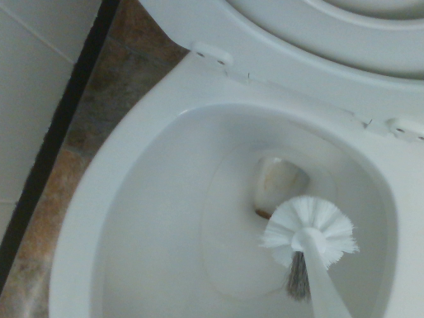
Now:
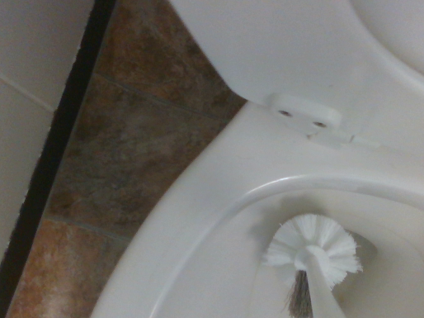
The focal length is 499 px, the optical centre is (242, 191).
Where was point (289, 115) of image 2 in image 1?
[203, 56]
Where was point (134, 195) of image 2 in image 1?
hidden
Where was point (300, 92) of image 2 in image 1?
[206, 40]
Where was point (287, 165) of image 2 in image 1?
[213, 95]
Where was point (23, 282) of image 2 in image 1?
[44, 197]
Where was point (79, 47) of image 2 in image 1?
[97, 15]
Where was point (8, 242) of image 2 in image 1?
[34, 161]
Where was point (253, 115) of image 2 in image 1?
[193, 60]
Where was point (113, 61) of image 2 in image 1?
[124, 28]
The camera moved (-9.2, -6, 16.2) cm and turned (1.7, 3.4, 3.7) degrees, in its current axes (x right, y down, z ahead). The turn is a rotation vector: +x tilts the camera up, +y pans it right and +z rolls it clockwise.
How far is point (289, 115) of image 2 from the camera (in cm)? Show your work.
In image 1: (203, 56)
Lens distortion: small
With the camera's turn undone = (203, 56) rotated by (-1.7, -3.4, -3.7) degrees = (165, 75)
Disparity in x = 165 - 289 = -124 px
Pixels from centre = 165 - 242 = -77 px
Depth = (focal length × move right - pixels from centre × move ahead) / disparity = (499 × (-9.2) - (-77) × 16.2) / (-124) = (-4590.8 - (-1247.4)) / (-124) = -3343.4 / (-124) = 27.0 cm
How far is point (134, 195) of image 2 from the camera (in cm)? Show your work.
In image 1: hidden, so can't triangulate
Estimated depth ≈ 66.6 cm
